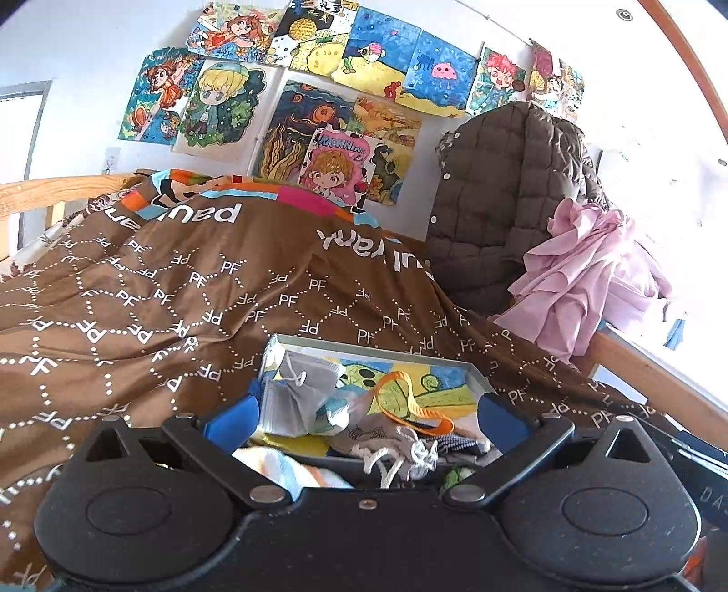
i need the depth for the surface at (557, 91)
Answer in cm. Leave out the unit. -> 114.2
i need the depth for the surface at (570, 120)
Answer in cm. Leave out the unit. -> 121.7
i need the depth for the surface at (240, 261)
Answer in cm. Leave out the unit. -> 60.8
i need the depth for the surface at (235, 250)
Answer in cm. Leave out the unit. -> 61.7
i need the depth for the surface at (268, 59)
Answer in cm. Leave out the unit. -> 90.0
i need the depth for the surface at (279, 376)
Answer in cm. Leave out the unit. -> 41.4
